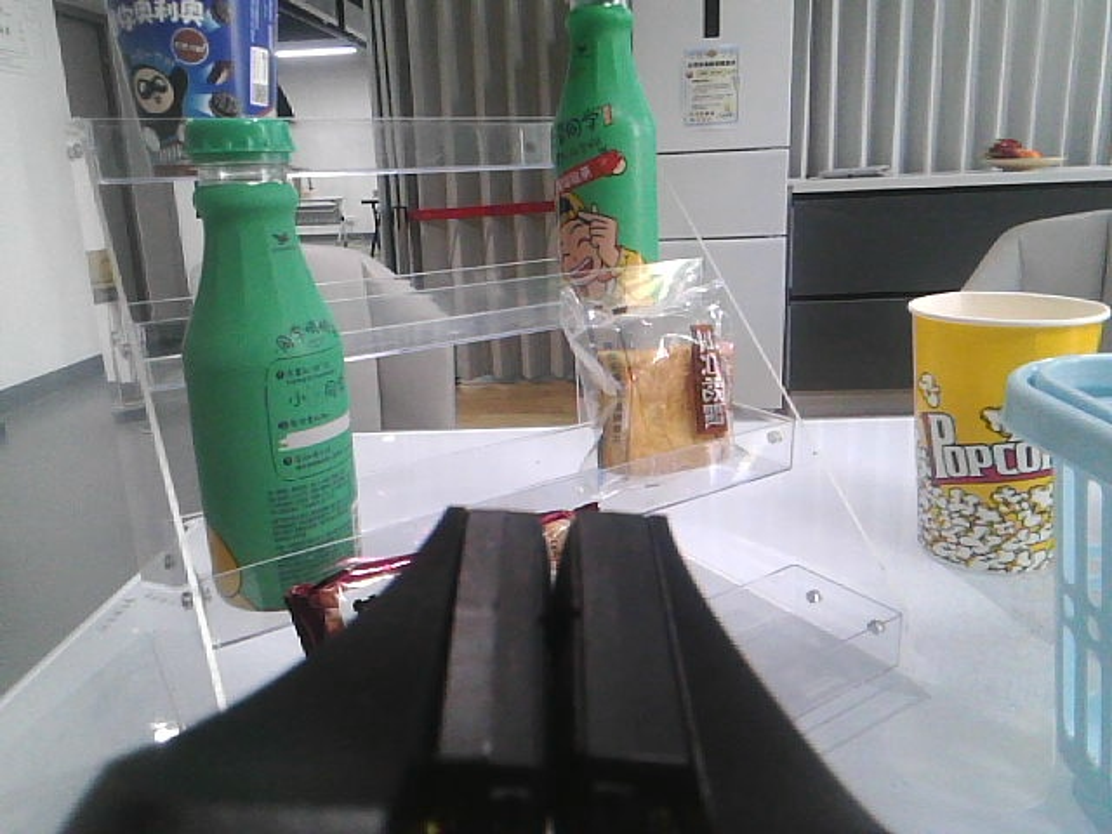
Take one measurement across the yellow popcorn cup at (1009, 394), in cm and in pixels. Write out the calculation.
Physical span ≈ 19.8 cm
Endpoints: (1009, 292), (1009, 572)
Span in the image = 572 - 292 = 280 px
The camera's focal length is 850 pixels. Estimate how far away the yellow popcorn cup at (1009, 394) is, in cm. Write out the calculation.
Distance from the camera = focal length · physical span / span in the image = 850 · 19.8 / 280 = 60.1 cm
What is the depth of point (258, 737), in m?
0.066
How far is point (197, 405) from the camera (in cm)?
35.3
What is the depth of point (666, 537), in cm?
10.9
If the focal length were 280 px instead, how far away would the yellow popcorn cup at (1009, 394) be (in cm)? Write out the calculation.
Distance from the camera = focal length · physical span / span in the image = 280 · 19.8 / 280 = 19.8 cm
